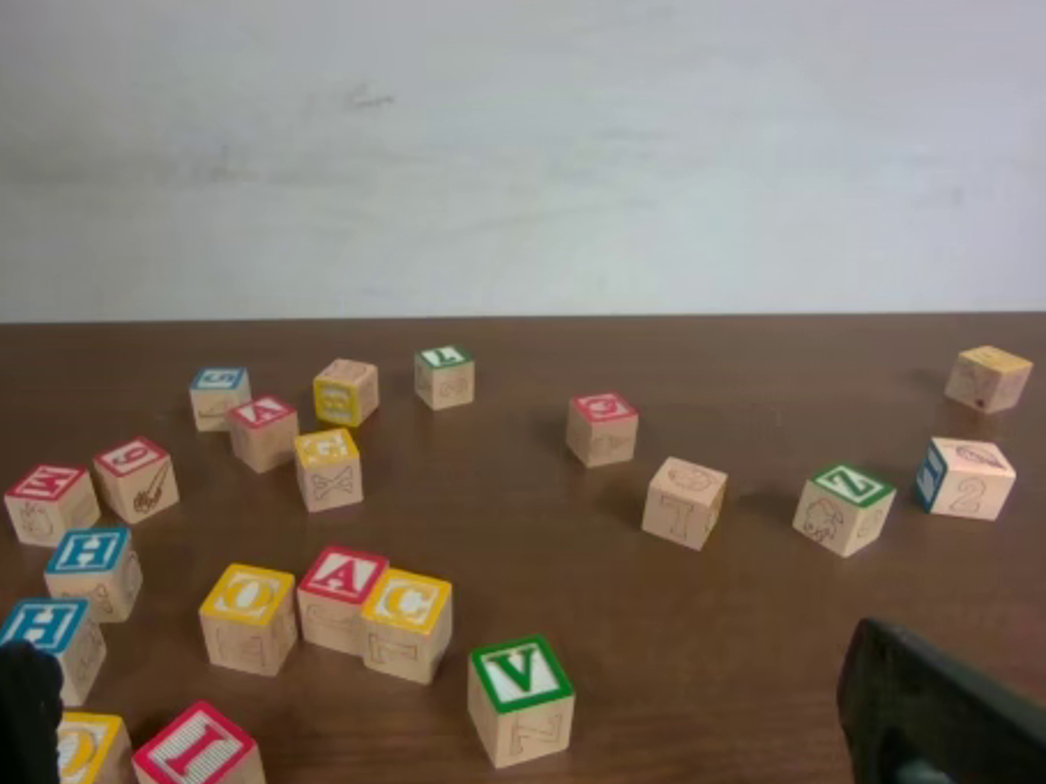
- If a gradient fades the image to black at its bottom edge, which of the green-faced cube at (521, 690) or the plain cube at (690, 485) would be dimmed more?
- The green-faced cube
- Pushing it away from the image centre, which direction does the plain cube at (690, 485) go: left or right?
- Right
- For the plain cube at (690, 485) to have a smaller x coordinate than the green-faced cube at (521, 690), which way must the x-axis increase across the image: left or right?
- Left
